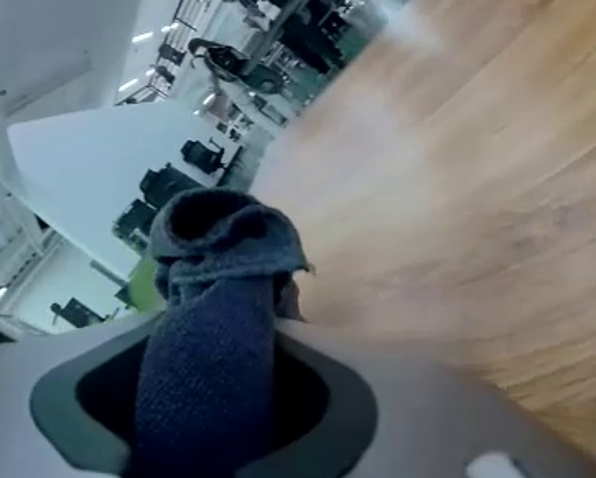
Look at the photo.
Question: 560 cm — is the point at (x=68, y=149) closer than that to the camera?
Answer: yes

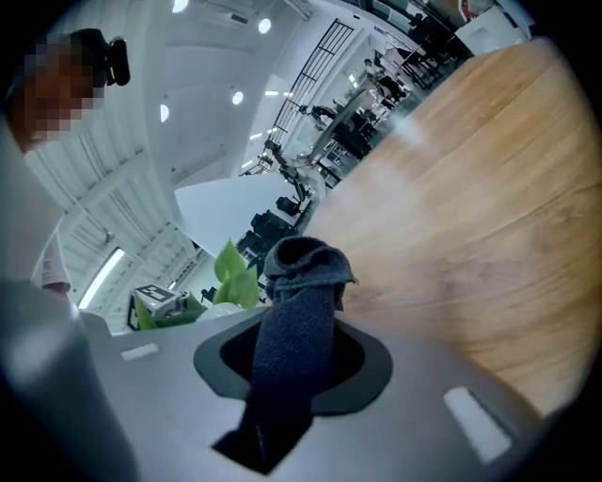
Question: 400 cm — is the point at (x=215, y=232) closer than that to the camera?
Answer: yes

